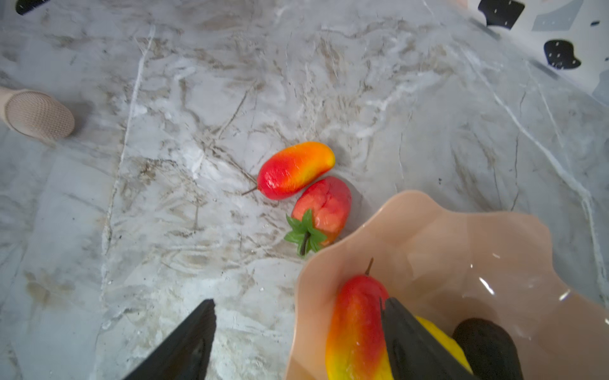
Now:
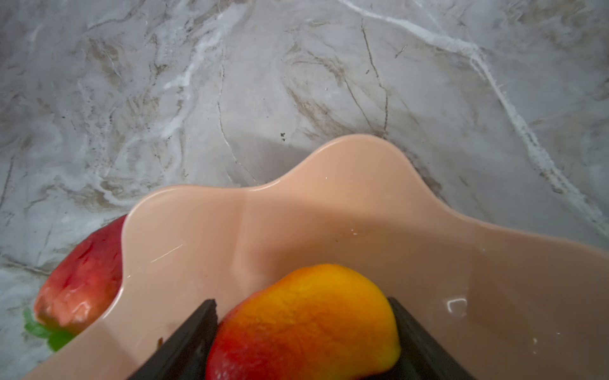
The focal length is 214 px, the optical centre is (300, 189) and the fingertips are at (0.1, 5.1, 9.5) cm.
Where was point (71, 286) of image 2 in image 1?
[327, 209]
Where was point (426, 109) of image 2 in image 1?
[541, 215]
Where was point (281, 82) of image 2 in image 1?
[449, 144]
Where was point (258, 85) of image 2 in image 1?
[433, 137]
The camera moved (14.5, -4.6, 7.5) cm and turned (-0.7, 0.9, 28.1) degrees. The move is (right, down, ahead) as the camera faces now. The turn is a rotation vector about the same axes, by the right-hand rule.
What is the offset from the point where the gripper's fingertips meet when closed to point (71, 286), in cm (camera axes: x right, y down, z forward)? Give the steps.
Same point in image 1: (327, 209)
Lens distortion: small
Corrected for the turn = (327, 209) rotated by (0.7, -0.9, -28.1) degrees = (329, 192)
Shift in x = 329 - 71 = 258 px
Pixels from centre = 329 - 300 = 29 px
Depth = (focal length * move right - pixels from centre * move ahead) / shift = (214 * 14.5 - 29 * 7.5) / 258 = (3103 - 217.5) / 258 = 2885.5 / 258 = 11.2 cm
Right of the camera ≈ -12.0 cm
Down from the camera ≈ 4.8 cm
From the fingertips = (right, down, depth) - fingertips = (-12.0, 4.8, 11.2) - (0.1, 5.1, 9.5) = (-12.1, -0.3, 1.7) cm
Between the fingers? no
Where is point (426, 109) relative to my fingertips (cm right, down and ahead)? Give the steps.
Same point in image 1: (541, 215)
Lens distortion: small
Corrected for the turn = (541, 215) rotated by (0.7, -0.9, -28.1) degrees = (518, 98)
Shift in x = 518 - 426 = 92 px
Pixels from centre = 518 - 300 = 218 px
Depth = (focal length * move right - pixels from centre * move ahead) / shift = (214 * 14.5 - 218 * 7.5) / 92 = (3103 - 1635) / 92 = 1468 / 92 = 16.0 cm
Right of the camera ≈ 9.5 cm
Down from the camera ≈ -5.6 cm
From the fingertips = (right, down, depth) - fingertips = (9.5, -5.6, 16.0) - (0.1, 5.1, 9.5) = (9.4, -10.7, 6.5) cm
Between the fingers? no
